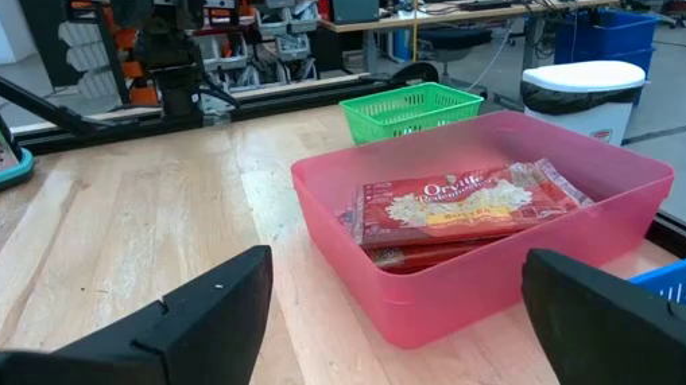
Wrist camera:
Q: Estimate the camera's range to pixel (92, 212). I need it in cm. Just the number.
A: 47.6
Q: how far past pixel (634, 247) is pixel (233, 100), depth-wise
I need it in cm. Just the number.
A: 38.1
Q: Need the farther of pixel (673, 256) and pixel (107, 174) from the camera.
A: pixel (107, 174)
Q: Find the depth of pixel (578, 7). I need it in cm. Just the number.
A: 252.5
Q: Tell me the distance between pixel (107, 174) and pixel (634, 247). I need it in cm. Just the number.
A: 58.2
